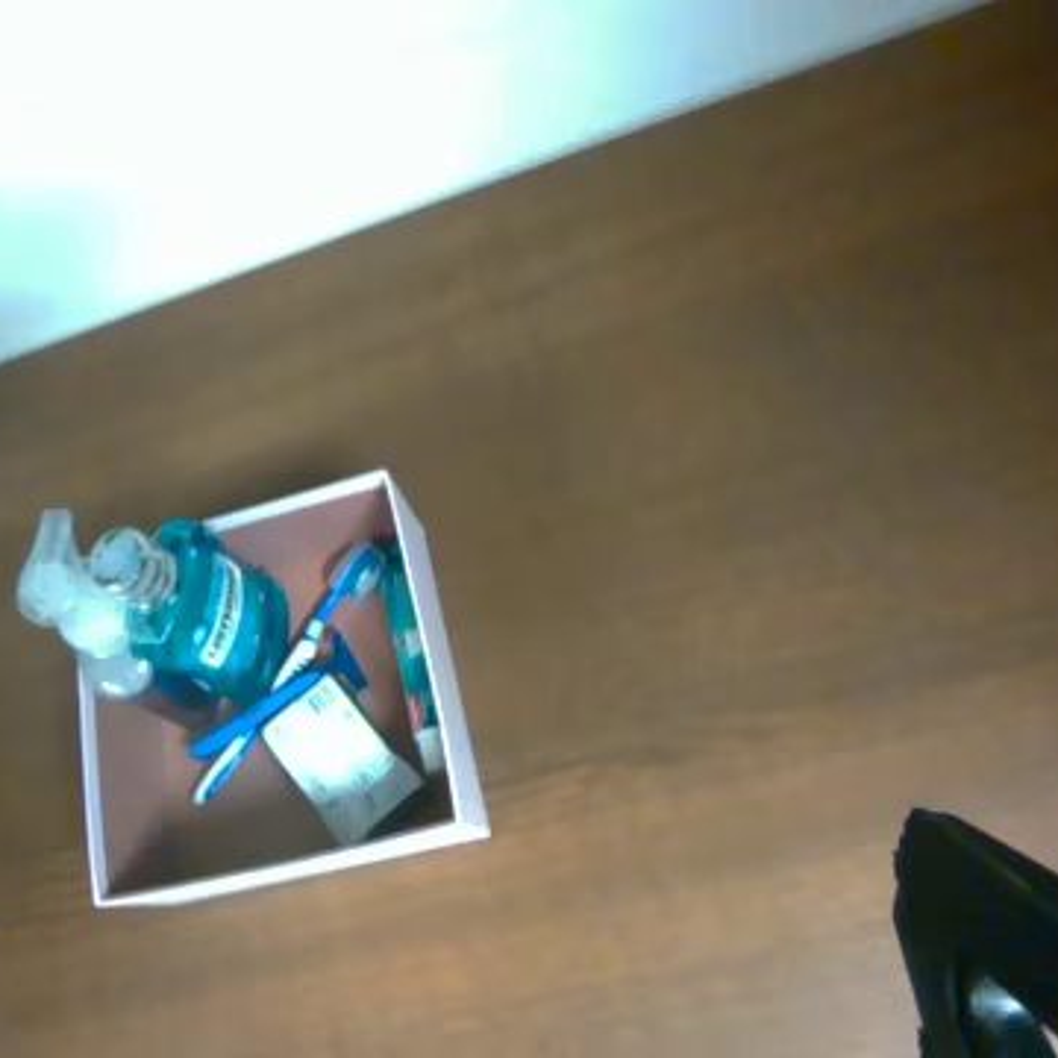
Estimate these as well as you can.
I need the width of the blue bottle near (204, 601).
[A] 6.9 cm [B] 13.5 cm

A

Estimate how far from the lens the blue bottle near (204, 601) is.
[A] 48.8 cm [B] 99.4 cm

A

